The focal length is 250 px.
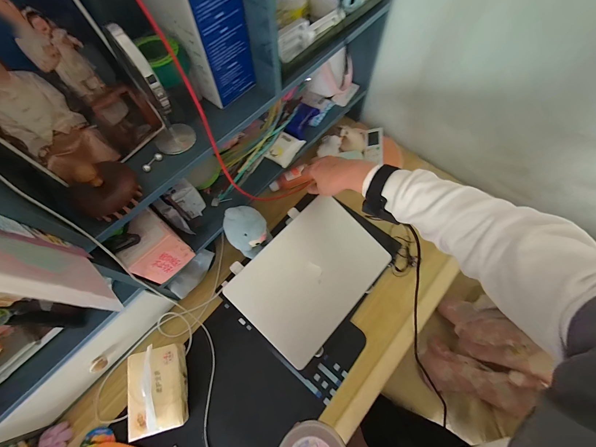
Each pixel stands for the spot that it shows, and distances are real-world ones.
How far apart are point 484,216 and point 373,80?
0.512m

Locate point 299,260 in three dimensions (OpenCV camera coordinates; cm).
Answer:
(0.3, 8.4, 57.3)

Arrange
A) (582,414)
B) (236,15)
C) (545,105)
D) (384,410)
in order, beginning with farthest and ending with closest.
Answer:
(384,410) > (545,105) > (236,15) > (582,414)

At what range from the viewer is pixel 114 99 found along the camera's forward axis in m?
0.302

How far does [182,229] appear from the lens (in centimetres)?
48.6

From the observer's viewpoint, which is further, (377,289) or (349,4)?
(377,289)

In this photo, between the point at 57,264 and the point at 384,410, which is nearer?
the point at 57,264

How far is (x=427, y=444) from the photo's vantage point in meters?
0.416

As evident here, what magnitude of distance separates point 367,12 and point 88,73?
484 mm

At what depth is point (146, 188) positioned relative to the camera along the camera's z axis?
33.7 cm

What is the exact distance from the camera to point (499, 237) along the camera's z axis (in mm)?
258

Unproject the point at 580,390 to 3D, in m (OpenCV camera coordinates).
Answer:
(0.177, 0.104, 0.157)

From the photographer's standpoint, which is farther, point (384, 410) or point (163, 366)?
point (384, 410)

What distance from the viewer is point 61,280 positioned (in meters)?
0.208

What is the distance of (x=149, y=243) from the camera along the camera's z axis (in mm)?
399

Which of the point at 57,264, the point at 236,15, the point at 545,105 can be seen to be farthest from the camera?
the point at 545,105

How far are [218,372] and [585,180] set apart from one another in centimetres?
83.3

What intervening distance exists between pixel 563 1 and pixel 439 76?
0.189m

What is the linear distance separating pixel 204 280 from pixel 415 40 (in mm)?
687

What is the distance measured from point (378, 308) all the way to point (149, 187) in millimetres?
496

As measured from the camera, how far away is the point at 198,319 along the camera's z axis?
1.741 ft

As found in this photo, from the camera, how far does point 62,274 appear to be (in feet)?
0.707

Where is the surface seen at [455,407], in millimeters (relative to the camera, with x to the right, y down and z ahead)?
(393, 459, 625)
